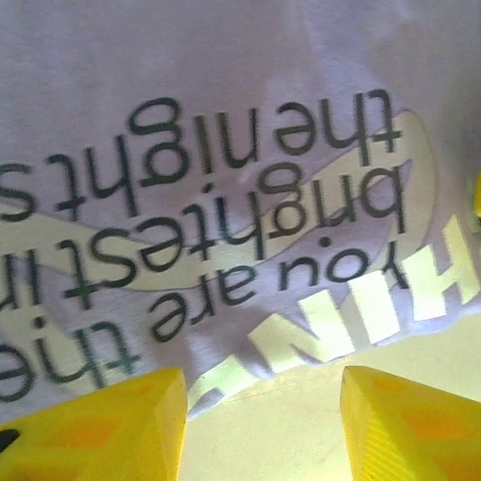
**How far left or right should I steer the arm to line up with the t-shirt @ 219,189?**
1.4 centimeters to the left

**What's the vertical misalignment between the gripper heading and the t-shirt @ 219,189, seen in the wrist cam?**
3.2 centimeters up

